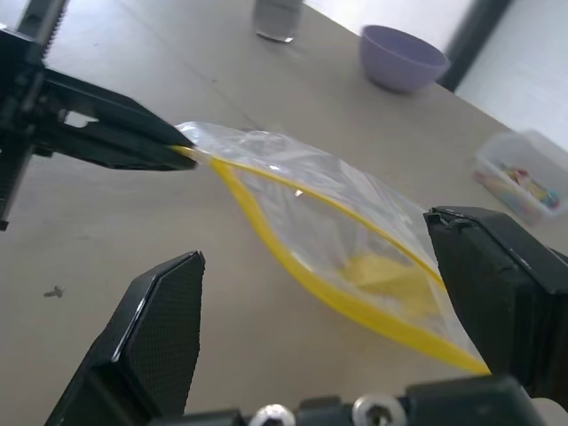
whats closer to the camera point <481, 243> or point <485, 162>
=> point <481, 243>
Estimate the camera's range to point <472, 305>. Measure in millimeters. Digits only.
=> 76
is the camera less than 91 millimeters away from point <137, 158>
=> Nope.
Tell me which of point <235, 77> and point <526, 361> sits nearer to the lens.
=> point <526, 361>
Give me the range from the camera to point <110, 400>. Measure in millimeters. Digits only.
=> 62
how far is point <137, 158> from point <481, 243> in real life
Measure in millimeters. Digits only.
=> 150
